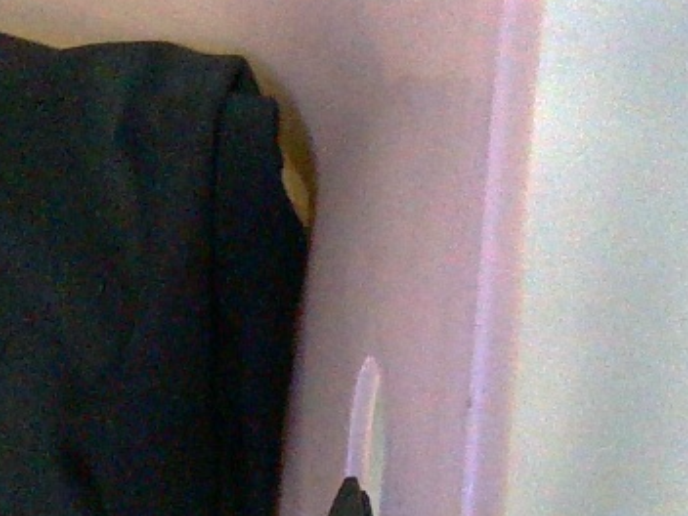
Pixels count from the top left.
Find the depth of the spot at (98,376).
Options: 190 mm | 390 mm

190 mm

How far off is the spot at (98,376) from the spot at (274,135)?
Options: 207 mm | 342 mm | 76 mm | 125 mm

76 mm

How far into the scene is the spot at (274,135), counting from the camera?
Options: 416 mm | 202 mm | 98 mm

202 mm

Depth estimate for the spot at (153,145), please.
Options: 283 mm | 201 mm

201 mm

